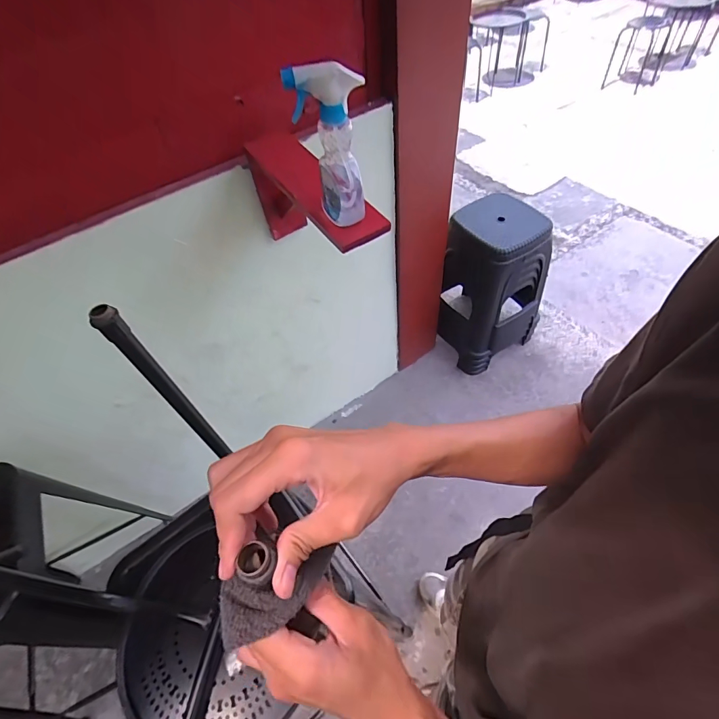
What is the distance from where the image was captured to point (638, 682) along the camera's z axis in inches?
7.20

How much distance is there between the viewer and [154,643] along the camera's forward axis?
0.57 meters

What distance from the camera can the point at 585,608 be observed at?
0.757ft

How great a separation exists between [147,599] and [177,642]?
7.4 centimetres

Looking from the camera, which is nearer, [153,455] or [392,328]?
[153,455]

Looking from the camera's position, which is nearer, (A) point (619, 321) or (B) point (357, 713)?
(B) point (357, 713)

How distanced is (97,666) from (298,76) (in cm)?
159.6

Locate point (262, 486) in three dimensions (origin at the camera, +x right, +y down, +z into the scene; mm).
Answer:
(-54, 70, 226)

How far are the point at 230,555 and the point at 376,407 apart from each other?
1.40 m

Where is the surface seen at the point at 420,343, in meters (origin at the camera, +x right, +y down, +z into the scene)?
(0.260, -0.068, 1.737)

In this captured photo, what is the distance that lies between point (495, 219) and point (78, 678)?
1.86m

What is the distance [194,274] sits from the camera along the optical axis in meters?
0.89

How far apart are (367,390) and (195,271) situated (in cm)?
91.2

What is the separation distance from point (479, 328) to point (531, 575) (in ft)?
4.18

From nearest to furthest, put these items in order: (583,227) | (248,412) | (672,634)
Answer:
(672,634)
(248,412)
(583,227)

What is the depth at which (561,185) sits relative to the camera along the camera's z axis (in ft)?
8.17

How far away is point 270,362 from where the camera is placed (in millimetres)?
1243

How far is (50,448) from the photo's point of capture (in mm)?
936

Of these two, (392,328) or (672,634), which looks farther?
(392,328)

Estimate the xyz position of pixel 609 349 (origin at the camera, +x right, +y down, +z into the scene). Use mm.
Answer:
(1026, -43, 1678)

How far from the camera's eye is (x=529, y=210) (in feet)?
4.49

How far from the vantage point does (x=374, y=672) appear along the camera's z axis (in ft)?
0.84

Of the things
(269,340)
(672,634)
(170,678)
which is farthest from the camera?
(269,340)
